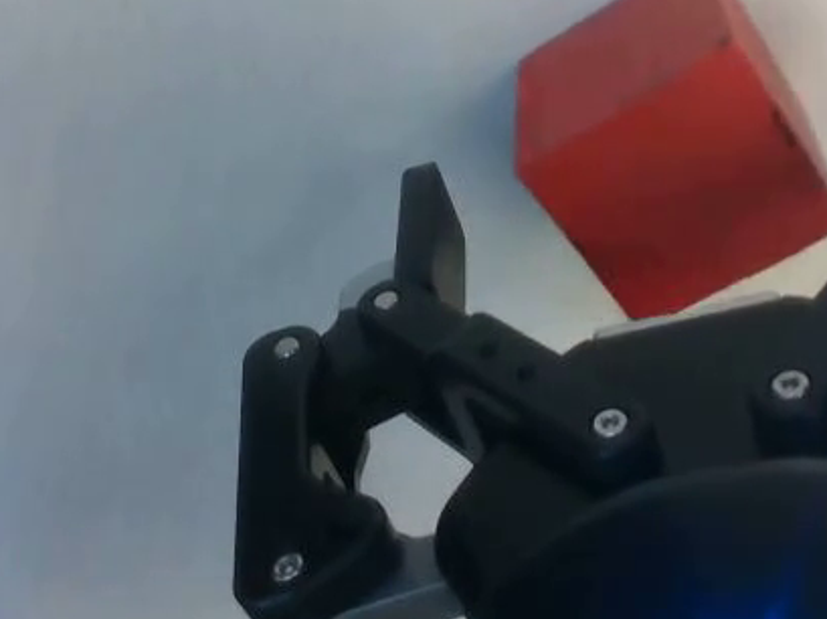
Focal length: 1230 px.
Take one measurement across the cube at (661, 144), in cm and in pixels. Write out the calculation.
Physical span ≈ 6.7 cm
Opposite edges: (589, 16), (738, 280)
Span in the image = sqrt((738 - 589)^2 + (280 - 16)^2) = 303 px
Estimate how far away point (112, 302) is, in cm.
32.0
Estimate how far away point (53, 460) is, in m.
0.352
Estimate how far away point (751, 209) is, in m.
0.238
